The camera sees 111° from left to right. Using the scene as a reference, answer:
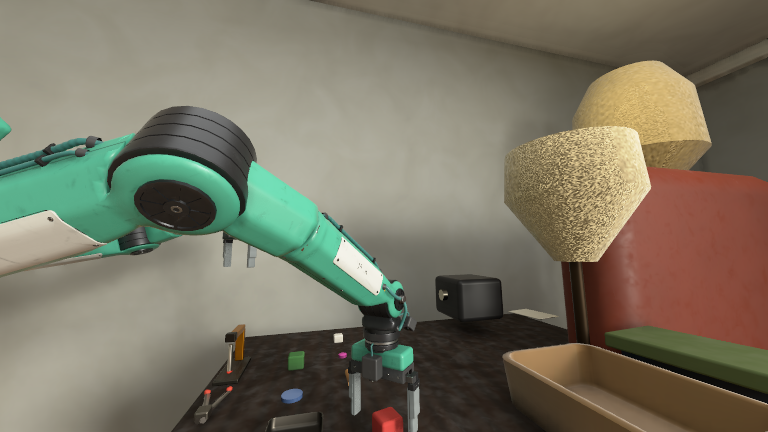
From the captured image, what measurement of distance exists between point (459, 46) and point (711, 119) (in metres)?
2.47

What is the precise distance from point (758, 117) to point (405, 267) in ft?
10.26

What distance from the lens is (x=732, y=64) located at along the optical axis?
2.18 metres

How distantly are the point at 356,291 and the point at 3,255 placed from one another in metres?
0.35

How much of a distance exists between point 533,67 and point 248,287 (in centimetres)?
248.9

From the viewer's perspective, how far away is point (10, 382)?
1112 millimetres

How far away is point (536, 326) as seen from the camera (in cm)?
116.6

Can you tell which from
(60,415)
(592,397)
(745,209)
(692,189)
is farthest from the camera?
(60,415)

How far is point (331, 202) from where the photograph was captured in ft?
5.07

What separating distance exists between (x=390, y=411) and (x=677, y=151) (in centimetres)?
170.4

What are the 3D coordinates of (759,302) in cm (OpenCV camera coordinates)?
(124.1, 28.6, 88.9)

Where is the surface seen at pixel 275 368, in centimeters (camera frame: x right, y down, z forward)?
(-31.6, 44.5, 78.4)

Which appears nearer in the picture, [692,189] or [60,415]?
[692,189]

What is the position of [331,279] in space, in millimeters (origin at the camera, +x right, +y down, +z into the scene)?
(-73, 88, 374)

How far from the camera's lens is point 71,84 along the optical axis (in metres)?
1.29

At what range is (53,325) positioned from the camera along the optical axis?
116.9 cm

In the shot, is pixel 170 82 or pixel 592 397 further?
pixel 170 82

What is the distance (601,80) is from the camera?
1.51m

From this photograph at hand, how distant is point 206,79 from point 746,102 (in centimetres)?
402.8

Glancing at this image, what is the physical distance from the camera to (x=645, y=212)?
0.81 metres

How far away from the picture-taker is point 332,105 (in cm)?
162.0

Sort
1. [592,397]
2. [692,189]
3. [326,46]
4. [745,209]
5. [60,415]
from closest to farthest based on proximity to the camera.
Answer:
[592,397] < [692,189] < [745,209] < [60,415] < [326,46]

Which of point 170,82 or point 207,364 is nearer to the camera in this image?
point 207,364
